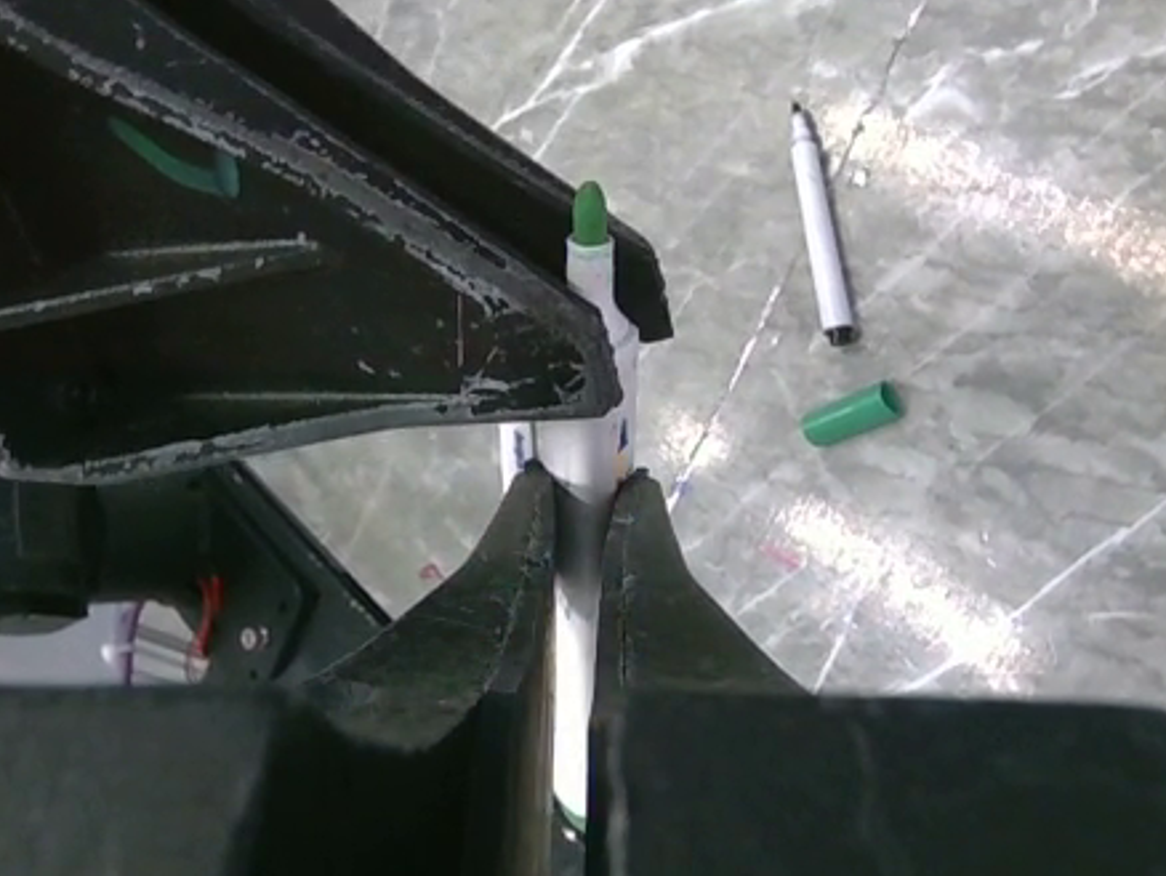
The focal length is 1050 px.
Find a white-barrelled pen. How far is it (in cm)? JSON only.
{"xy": [805, 147], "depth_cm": 36.0}
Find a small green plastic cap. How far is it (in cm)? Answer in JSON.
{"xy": [869, 408], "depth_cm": 33.5}
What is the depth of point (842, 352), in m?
0.351
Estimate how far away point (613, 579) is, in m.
0.104
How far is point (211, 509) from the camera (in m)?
0.541
